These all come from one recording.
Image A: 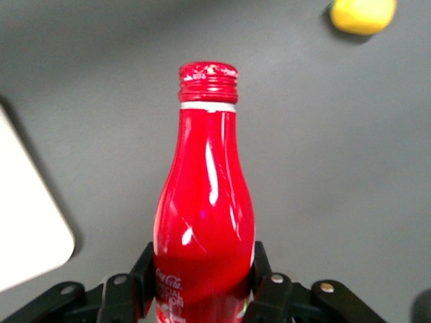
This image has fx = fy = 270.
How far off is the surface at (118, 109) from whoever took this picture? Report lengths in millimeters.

384

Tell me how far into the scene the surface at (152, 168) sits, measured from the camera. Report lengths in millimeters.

399

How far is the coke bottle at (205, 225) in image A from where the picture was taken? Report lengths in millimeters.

119

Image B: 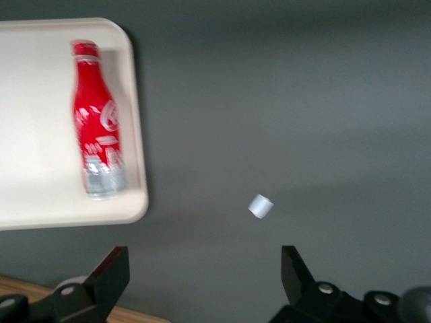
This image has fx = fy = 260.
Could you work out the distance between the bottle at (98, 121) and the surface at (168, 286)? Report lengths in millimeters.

265

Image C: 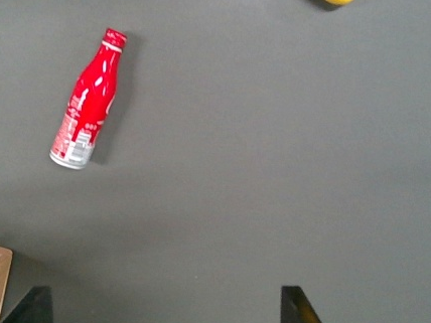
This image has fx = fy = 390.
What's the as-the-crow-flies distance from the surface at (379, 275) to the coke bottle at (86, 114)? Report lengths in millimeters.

506

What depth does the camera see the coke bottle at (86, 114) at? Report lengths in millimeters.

487

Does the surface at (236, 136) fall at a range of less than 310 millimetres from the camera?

Nope.

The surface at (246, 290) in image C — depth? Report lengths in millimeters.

618

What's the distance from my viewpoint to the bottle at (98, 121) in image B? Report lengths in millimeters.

329

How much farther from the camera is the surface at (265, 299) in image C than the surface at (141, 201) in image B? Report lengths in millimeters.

251

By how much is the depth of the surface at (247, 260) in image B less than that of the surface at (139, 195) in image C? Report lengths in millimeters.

169

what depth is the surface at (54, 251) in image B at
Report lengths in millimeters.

382

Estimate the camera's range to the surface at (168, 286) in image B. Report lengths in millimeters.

398

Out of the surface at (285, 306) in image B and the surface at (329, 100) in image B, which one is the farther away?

surface at (329, 100) in image B

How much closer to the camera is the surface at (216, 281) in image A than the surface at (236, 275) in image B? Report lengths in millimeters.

279

